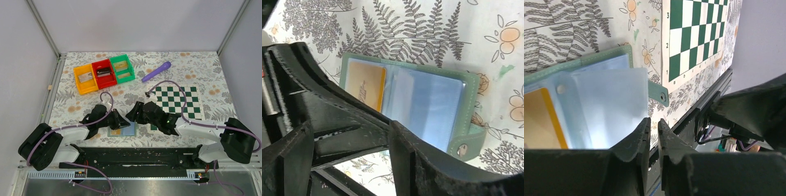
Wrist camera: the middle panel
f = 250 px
The picture puts the card holder at [426, 105] at a depth of 24cm.
Measured in 3D, the distance from the card holder at [426, 105] to the surface at [468, 30] is 7cm.
The distance between the lens and the surface at [282, 12] is 37cm.
Measured in 3D, the distance from the surface at [417, 106] to the surface at [281, 114] is 13cm.
Straight-line distance, the surface at [478, 157] to the surface at [364, 85]: 13cm.
Along the camera's viewing axis, the surface at [417, 106] is 24cm out.
The surface at [281, 114] lies at roughly 17cm from the camera.
